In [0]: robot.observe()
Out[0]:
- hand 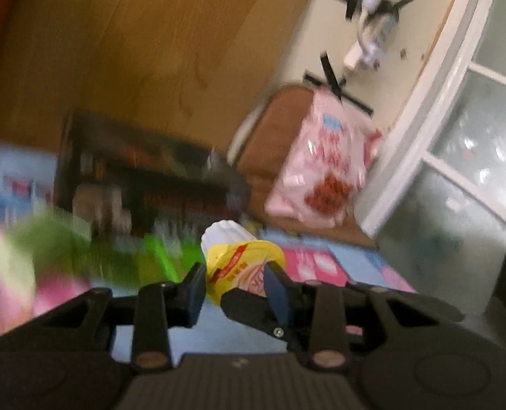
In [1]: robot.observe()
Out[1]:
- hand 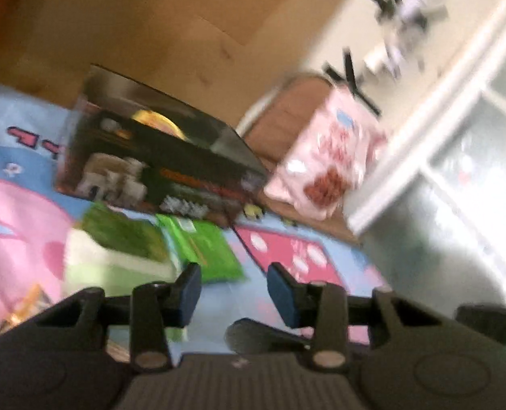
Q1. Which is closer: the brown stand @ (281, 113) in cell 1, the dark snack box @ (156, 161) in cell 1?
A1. The dark snack box.

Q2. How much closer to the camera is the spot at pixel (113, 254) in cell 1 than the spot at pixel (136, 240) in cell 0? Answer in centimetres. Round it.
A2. 8 cm.

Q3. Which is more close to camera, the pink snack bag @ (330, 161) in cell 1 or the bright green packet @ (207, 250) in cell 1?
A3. The bright green packet.

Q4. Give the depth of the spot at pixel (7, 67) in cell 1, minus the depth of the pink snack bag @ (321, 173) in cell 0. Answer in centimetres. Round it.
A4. -25 cm.

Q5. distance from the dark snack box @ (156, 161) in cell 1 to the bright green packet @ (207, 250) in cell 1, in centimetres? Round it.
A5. 9 cm.

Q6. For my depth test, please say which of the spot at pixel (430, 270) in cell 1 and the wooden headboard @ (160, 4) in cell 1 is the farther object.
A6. The spot at pixel (430, 270) in cell 1.

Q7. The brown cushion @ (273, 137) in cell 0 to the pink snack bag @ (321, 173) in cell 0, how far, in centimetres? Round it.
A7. 11 cm.

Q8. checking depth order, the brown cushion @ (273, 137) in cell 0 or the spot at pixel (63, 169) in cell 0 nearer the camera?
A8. The spot at pixel (63, 169) in cell 0.

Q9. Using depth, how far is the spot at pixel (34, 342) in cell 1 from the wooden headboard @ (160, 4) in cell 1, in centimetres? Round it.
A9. 39 cm.

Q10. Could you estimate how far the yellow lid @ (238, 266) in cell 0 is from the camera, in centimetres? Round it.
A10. 14 cm.

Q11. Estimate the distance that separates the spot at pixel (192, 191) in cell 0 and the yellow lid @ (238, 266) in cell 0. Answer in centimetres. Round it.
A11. 15 cm.

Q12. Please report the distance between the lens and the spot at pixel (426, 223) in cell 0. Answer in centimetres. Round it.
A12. 62 cm.

